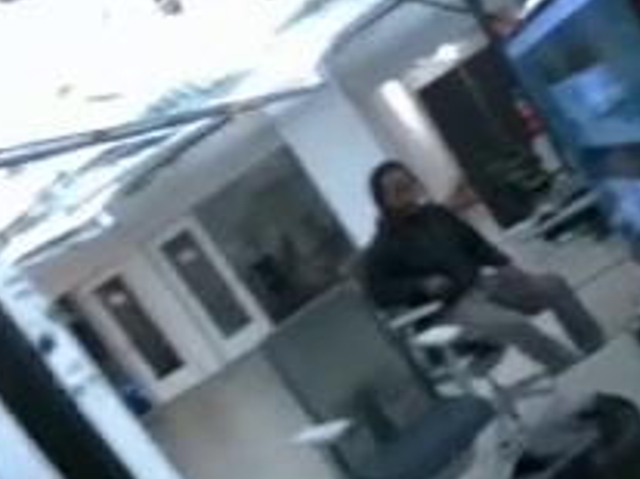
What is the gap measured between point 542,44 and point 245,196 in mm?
3814

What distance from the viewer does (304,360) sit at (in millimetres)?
3559

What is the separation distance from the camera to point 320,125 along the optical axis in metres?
5.08

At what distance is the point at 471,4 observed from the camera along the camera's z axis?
5.03 m

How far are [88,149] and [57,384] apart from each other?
4336 mm

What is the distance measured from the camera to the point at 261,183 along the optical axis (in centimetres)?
506.4

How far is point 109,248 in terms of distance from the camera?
5.03 meters

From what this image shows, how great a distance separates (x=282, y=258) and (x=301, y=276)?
4.95 inches

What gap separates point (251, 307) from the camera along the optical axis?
5048 millimetres

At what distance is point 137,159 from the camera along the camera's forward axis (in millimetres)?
5034

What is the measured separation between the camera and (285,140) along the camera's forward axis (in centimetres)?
507.2

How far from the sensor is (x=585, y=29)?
3.583 ft

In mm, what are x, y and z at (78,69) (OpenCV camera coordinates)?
(-1030, -735, 4879)

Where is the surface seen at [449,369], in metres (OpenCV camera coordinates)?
(0.472, 0.469, 3.606)

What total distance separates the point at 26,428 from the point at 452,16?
458.4cm

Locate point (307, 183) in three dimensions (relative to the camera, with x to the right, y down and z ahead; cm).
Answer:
(-3.7, -26.1, 507.6)
